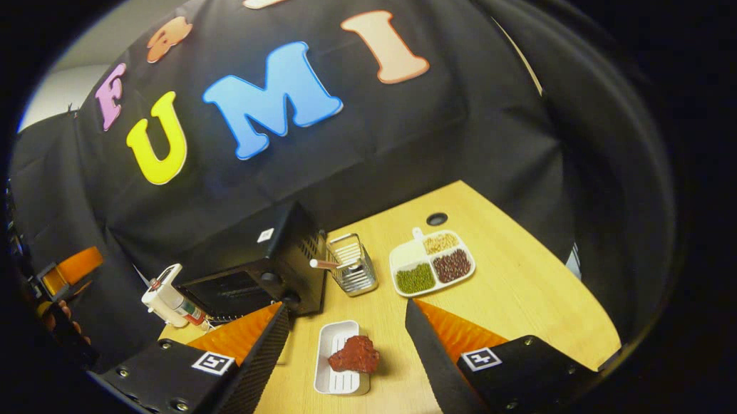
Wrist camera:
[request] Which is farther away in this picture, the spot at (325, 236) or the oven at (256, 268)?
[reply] The spot at (325, 236)
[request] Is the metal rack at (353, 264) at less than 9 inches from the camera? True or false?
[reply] False
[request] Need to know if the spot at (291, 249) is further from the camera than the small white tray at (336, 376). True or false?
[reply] True
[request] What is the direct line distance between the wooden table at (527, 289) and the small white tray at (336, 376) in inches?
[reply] 13.4 inches
